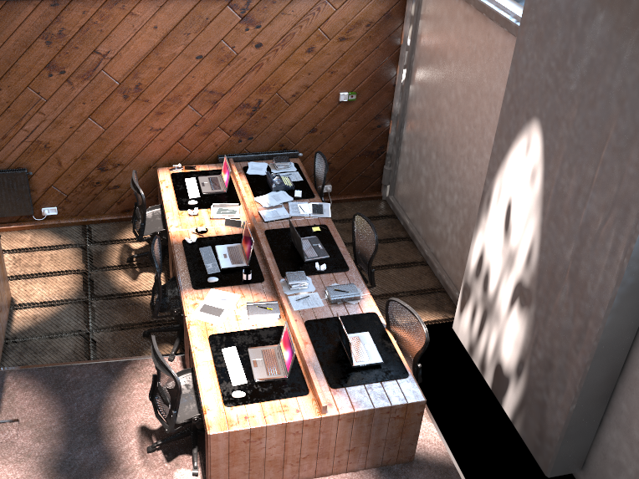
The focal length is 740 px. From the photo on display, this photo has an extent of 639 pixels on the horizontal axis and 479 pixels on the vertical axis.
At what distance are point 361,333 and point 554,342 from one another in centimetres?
159

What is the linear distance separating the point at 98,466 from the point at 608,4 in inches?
202

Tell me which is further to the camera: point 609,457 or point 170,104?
point 170,104

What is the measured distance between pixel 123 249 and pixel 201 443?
10.1 ft

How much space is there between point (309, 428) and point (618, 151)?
299cm

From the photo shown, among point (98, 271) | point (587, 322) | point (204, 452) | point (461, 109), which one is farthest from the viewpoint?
point (98, 271)

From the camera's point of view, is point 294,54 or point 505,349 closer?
point 505,349

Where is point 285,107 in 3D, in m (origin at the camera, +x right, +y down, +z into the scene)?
(-0.41, -1.58, 8.84)

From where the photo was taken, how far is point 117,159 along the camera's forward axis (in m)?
8.63

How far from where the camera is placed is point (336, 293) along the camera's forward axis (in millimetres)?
6894

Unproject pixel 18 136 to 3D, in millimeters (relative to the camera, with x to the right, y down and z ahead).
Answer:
(-3353, -1147, 8154)

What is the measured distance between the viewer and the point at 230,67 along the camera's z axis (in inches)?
330

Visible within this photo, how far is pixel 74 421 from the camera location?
21.0 ft

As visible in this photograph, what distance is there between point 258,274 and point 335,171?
9.28 ft

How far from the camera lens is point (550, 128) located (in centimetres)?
561

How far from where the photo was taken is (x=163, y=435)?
6357 millimetres

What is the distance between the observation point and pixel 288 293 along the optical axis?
6.92 m

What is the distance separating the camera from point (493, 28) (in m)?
6.91

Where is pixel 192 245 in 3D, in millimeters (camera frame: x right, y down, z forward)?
(-1278, 59, 7442)

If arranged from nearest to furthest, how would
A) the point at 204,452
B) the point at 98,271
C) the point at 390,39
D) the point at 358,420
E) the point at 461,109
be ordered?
the point at 358,420, the point at 204,452, the point at 461,109, the point at 98,271, the point at 390,39

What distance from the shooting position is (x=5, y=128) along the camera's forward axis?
8061 mm

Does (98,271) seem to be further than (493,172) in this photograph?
Yes

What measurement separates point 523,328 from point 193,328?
110 inches
